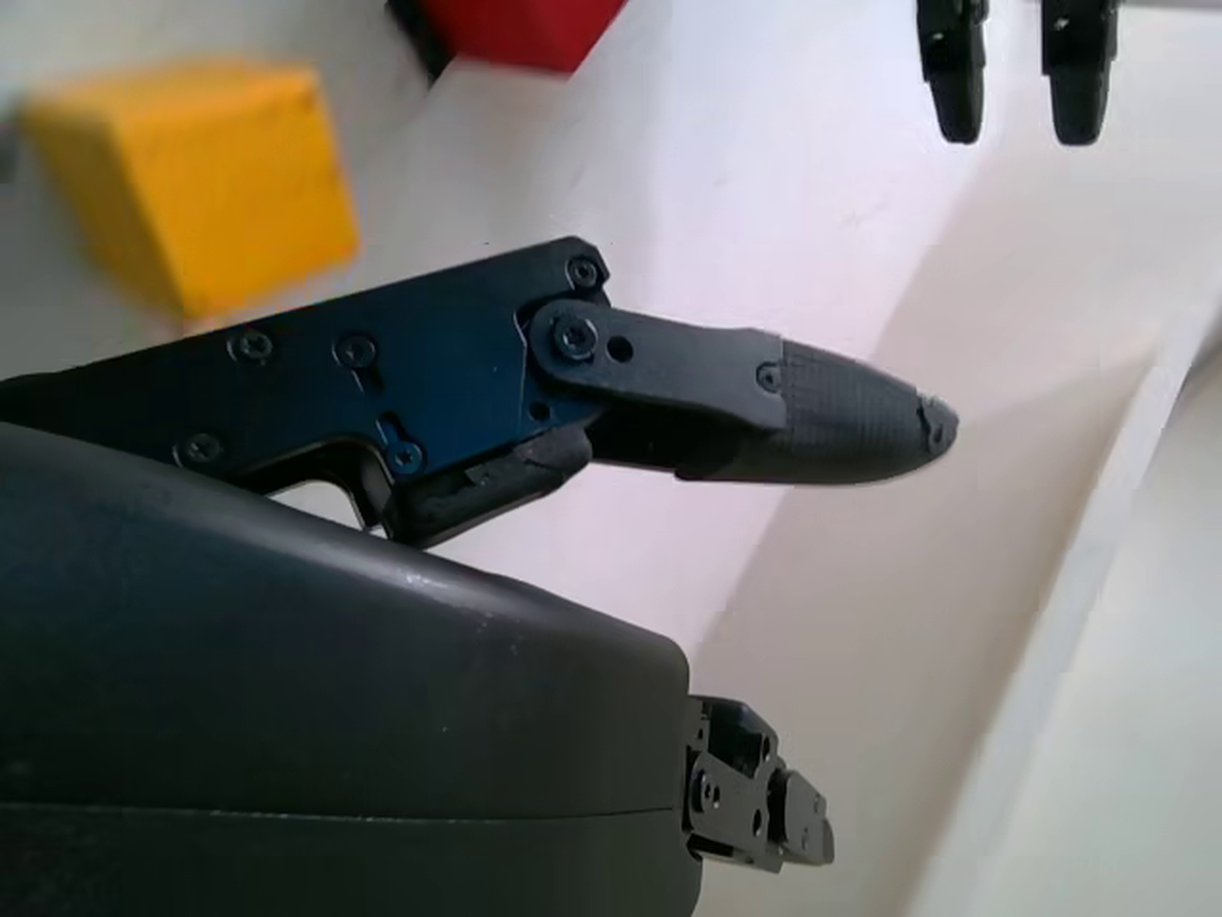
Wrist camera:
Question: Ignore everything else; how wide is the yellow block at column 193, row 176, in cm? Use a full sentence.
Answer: The span of the yellow block at column 193, row 176 from edge to edge is 6.5 centimeters.

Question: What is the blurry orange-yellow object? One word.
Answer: Block

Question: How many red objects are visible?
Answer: Just one

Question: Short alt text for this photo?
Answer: Black robotic hand near colourful blocks

